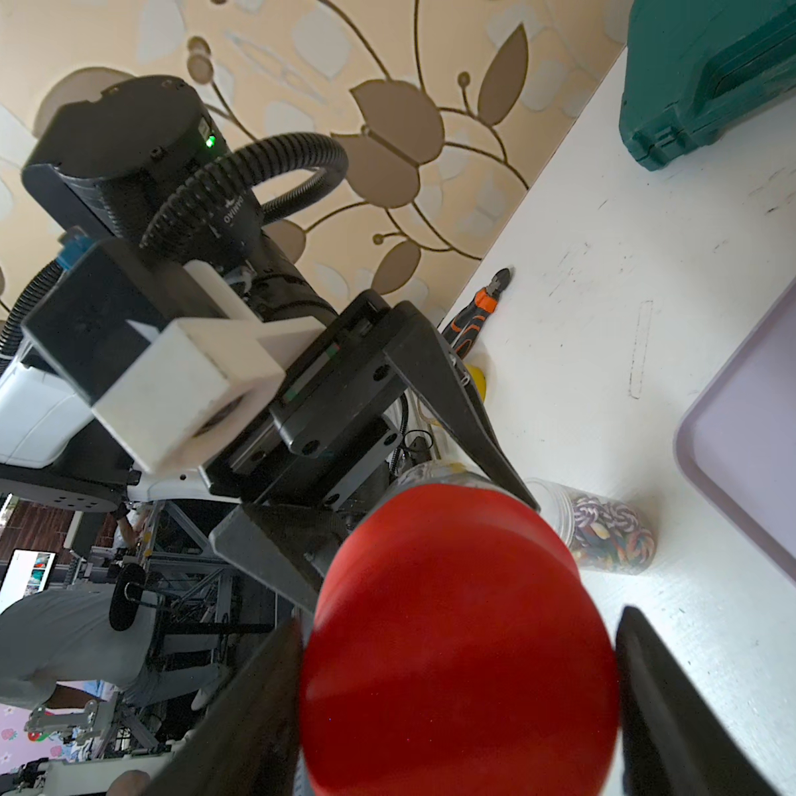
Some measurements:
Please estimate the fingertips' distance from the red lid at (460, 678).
About 1 cm.
